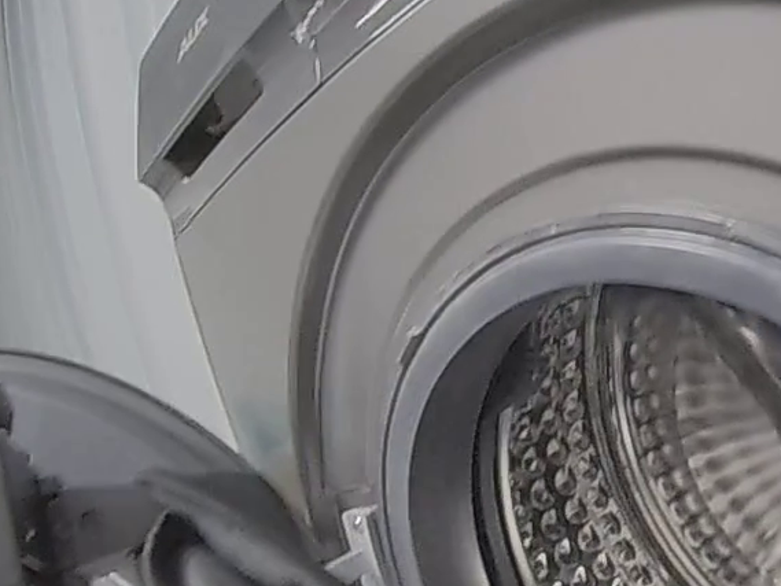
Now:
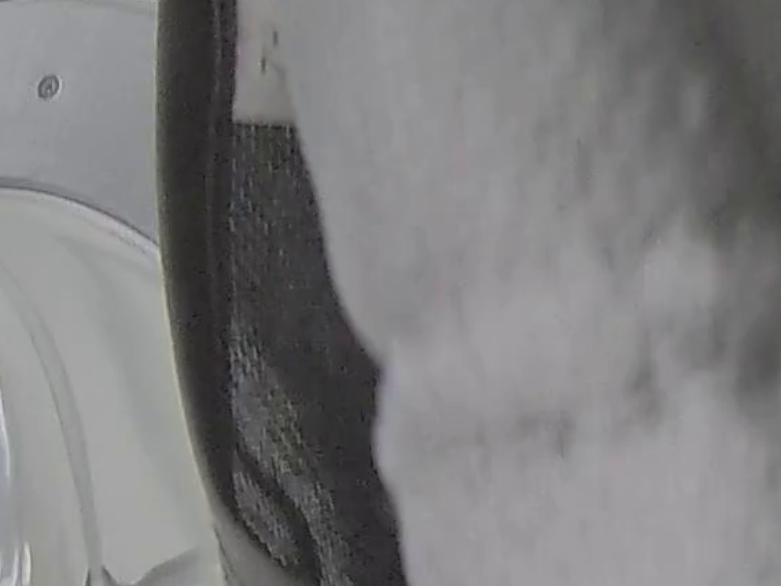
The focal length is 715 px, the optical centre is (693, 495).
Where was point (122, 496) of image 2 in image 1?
out of view
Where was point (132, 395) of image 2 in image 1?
out of view
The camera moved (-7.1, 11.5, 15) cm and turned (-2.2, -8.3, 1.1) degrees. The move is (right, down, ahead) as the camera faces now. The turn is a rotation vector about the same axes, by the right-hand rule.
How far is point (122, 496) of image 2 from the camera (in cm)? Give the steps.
In image 1: out of view, so can't triangulate
Depth ≈ 21.7 cm
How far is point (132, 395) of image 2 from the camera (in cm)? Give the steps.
In image 1: out of view, so can't triangulate
Depth ≈ 20.9 cm
